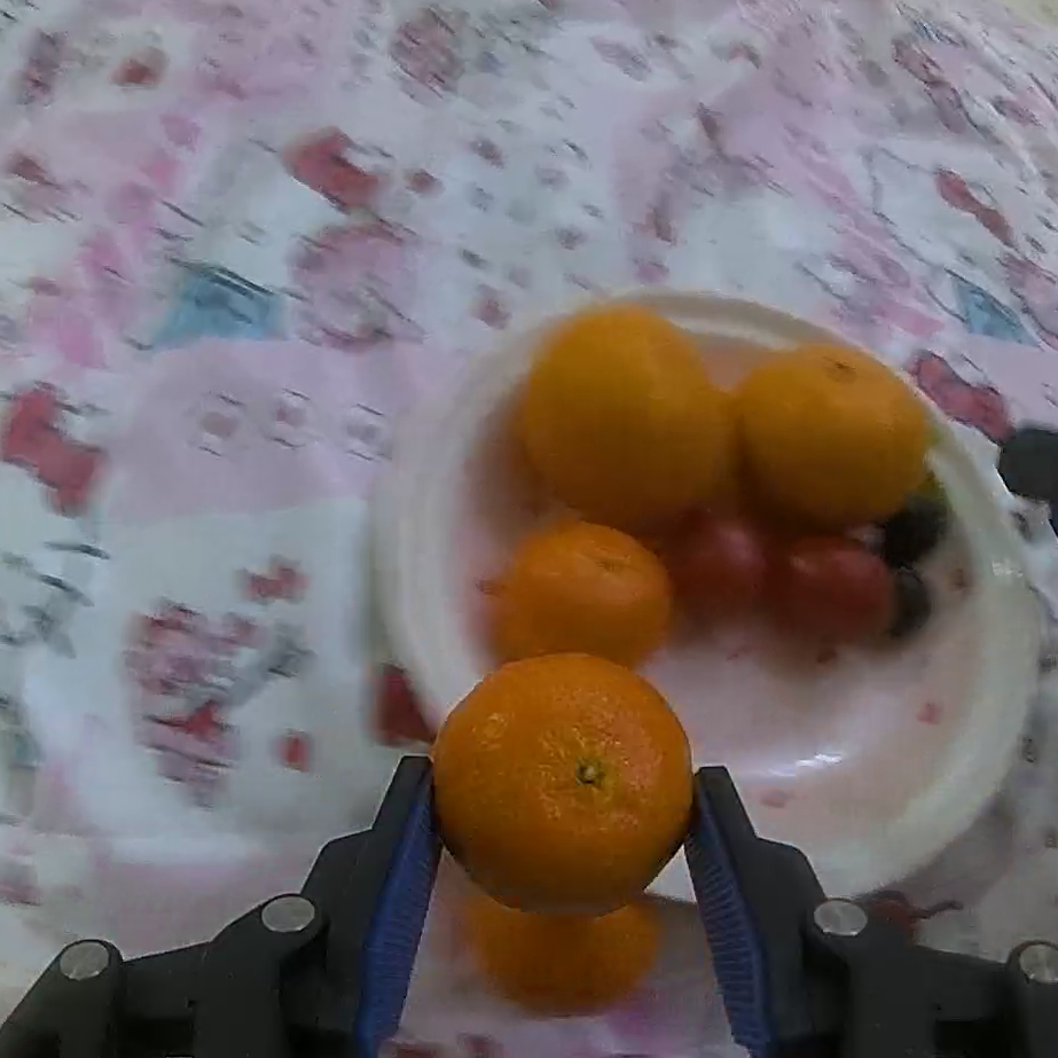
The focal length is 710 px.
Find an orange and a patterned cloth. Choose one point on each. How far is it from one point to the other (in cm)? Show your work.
Orange: pixel (563, 778), depth: about 9.9 cm
Patterned cloth: pixel (122, 580), depth: about 16.9 cm
Difference across the image: about 12.6 cm
Depth difference = 16.9 - 9.9 = 7.0 cm
Straight-line distance = sqrt(difference across the image^2 + depth difference^2) = sqrt(12.6^2 + 7.0^2) = 14.4 cm
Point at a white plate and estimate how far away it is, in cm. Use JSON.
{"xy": [957, 785], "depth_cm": 16.9}
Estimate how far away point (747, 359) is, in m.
0.228
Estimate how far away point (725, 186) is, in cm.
26.5
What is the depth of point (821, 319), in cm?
24.5
